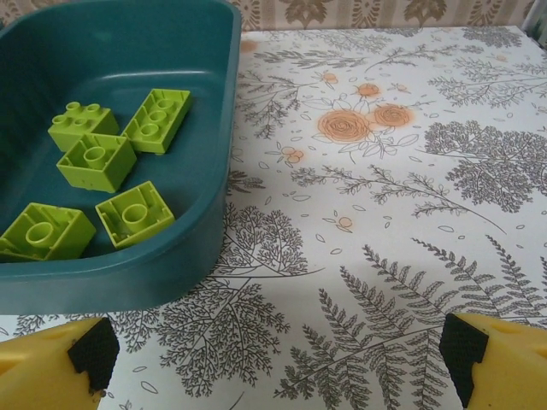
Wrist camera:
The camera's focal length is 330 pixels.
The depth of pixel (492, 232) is 19.3 centimetres.
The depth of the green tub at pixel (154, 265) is 12.5 centimetres.
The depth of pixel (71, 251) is 17.2 centimetres.
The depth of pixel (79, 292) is 13.6 centimetres.
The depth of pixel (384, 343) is 15.5 centimetres.
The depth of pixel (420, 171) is 22.5 centimetres.
